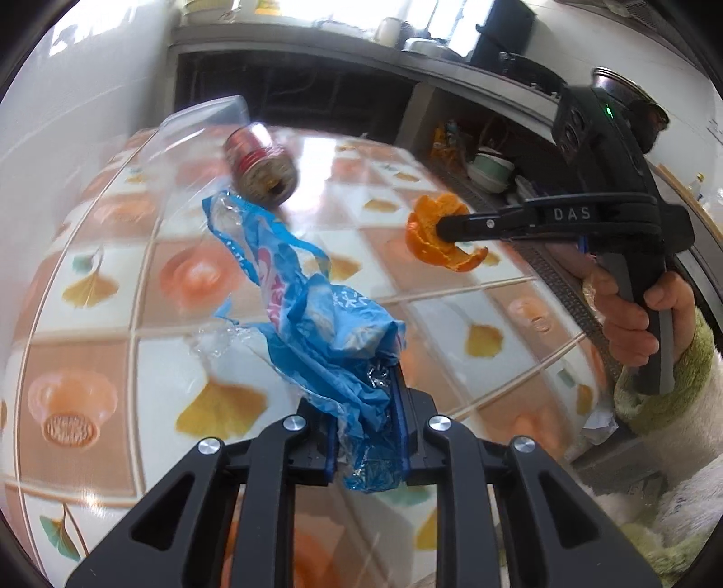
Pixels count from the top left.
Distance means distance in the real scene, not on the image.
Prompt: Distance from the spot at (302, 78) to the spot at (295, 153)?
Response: Straight line: 108.8 centimeters.

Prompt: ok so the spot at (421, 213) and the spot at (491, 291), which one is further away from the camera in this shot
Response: I'd go with the spot at (491, 291).

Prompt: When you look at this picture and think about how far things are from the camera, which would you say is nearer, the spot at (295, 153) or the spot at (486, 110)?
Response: It looks like the spot at (295, 153) is nearer.

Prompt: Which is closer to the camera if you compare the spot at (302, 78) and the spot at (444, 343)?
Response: The spot at (444, 343) is closest.

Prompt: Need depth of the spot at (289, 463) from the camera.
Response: Depth: 6.6 centimeters.

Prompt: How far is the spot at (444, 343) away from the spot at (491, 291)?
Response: approx 10.6 centimeters

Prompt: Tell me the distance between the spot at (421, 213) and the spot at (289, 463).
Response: About 16.2 centimeters apart.

